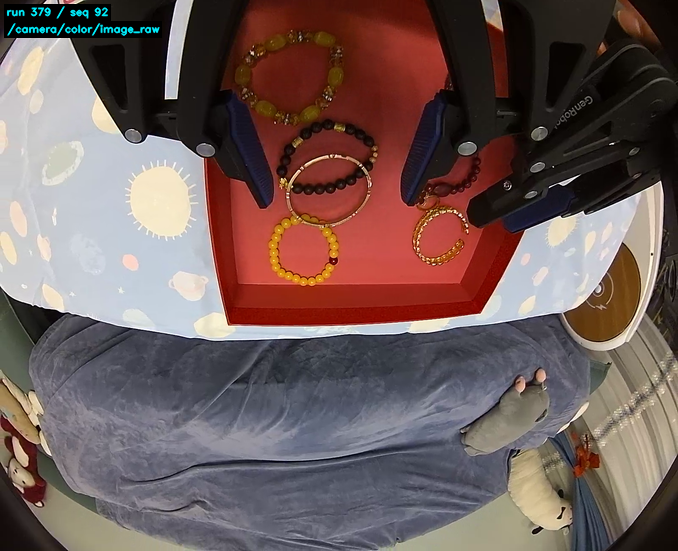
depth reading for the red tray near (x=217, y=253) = 15.6 centimeters
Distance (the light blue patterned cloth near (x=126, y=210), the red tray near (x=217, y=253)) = 10.8 centimeters
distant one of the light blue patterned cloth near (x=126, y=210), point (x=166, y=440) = Point (x=166, y=440)
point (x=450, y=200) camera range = 21.1 centimeters
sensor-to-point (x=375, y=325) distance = 29.0 centimeters
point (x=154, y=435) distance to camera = 51.0 centimeters
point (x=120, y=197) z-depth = 15.7 centimeters
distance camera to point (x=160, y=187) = 16.2 centimeters
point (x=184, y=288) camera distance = 21.9 centimeters
